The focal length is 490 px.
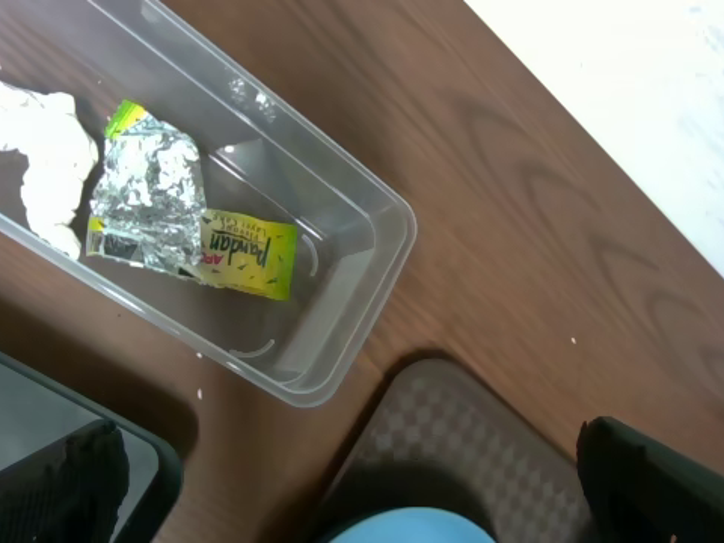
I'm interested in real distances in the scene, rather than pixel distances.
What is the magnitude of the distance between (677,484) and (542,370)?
0.399m

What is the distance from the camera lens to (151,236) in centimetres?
29.4

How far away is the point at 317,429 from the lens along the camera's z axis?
34.3cm

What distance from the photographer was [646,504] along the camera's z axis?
0.076 meters

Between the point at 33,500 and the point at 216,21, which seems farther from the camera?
the point at 216,21

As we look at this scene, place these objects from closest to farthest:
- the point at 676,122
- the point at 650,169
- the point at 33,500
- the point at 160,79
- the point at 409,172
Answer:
the point at 33,500
the point at 160,79
the point at 409,172
the point at 676,122
the point at 650,169

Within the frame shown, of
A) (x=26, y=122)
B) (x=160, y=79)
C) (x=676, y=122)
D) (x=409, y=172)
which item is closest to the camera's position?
(x=26, y=122)

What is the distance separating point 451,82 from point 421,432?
0.310 metres

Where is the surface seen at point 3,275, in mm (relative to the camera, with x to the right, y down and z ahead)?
(-207, 2, 275)

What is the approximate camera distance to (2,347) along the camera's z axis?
0.270 metres

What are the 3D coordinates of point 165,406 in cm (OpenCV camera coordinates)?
(-12.3, 8.5, 30.2)

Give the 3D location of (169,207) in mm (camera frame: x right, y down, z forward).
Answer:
(-117, -39, 294)

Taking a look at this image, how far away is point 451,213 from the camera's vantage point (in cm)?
42.8

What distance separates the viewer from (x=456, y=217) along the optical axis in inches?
16.93

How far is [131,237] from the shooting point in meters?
0.290

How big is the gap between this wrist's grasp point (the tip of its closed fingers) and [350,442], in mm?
272

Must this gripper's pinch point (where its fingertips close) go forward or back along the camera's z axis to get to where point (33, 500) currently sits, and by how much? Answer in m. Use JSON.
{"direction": "back", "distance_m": 0.027}

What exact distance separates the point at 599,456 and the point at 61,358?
293 millimetres

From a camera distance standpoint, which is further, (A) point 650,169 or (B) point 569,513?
(A) point 650,169

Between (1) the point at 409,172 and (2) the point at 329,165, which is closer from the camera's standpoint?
(2) the point at 329,165

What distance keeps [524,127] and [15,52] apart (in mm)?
420

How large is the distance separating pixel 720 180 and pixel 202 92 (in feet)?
1.639

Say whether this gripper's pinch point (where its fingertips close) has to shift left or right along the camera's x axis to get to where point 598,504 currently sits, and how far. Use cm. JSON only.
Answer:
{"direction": "right", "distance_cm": 4.7}

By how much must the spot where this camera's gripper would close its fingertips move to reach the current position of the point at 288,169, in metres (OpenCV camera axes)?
(-0.043, -0.098, 0.214)

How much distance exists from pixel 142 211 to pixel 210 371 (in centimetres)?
11.0

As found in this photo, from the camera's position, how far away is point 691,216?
548mm

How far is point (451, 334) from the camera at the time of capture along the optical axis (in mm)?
407
